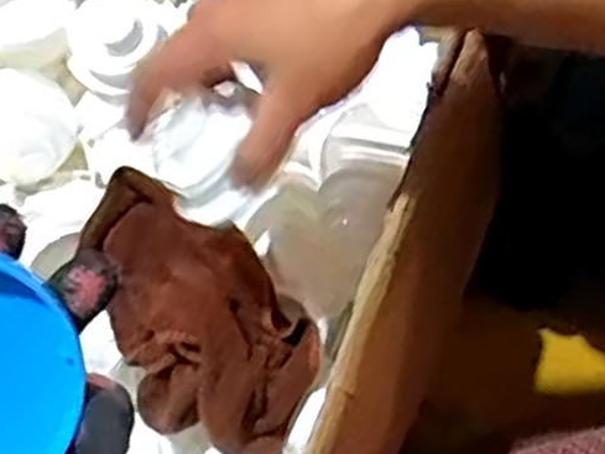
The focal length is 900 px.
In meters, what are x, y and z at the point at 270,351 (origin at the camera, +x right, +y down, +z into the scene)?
(-0.017, 0.069, 0.497)

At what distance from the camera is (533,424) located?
31.07 inches

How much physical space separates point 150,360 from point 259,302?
0.07 meters

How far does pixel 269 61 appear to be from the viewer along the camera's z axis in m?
0.37

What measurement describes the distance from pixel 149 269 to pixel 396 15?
22.8 centimetres

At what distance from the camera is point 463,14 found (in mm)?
370

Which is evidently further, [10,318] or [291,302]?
[291,302]

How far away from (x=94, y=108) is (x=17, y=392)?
0.40 meters

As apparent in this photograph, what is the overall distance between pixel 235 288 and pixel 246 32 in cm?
17.2

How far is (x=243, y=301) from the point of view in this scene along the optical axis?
0.51 m

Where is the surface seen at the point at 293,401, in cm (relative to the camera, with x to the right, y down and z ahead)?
(-0.5, 9.6, 49.6)

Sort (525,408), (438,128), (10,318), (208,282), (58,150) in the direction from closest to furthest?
(10,318) → (438,128) → (208,282) → (58,150) → (525,408)

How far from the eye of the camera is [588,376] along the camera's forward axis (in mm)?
819

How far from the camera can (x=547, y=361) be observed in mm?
826

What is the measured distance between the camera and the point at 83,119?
648 millimetres

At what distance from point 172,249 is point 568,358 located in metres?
0.45

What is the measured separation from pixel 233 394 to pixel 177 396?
1.65 inches

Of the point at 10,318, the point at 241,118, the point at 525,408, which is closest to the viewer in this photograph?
the point at 10,318

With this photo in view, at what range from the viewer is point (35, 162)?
1.981ft

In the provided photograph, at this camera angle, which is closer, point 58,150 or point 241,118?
point 241,118

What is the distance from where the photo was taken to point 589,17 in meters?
0.36

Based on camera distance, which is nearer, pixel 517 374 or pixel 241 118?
pixel 241 118

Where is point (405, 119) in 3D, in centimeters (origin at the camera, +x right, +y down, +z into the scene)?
(6.3, -6.6, 55.0)
